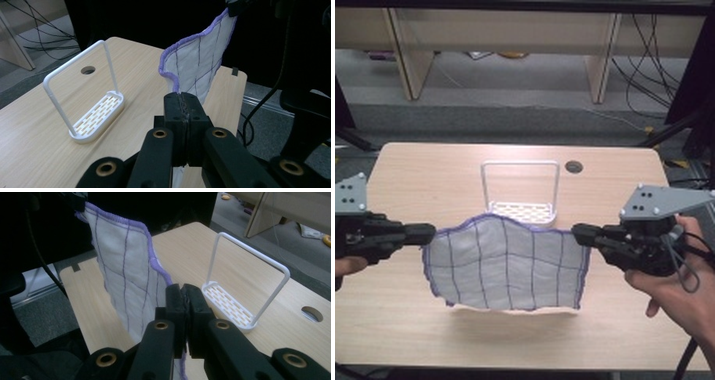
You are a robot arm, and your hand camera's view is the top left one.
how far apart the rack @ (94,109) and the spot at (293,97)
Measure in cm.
53.0 centimetres.

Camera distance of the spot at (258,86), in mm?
1391 millimetres.

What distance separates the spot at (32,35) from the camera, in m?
1.863 metres.

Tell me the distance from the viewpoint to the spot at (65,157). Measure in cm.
37.2 centimetres.

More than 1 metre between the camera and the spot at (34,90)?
No.

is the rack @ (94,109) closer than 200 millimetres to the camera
No.

